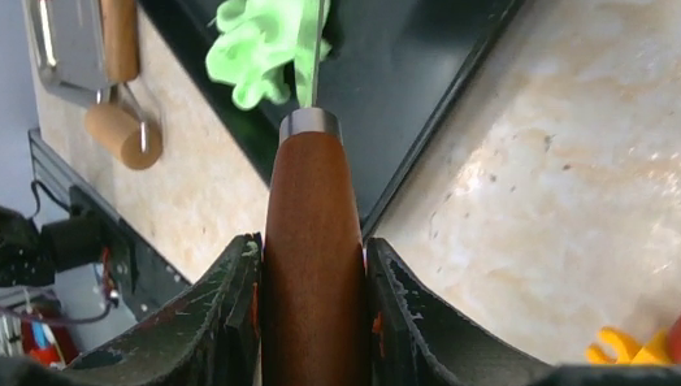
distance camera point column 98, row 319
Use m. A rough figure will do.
Roughly 0.80 metres.
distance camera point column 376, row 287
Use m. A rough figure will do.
Roughly 0.11 metres.
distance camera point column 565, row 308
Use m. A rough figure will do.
Roughly 0.25 metres.
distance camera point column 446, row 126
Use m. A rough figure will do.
Roughly 0.27 metres.
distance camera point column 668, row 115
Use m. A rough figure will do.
Roughly 0.20 metres.
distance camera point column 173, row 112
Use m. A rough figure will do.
Roughly 0.49 metres.
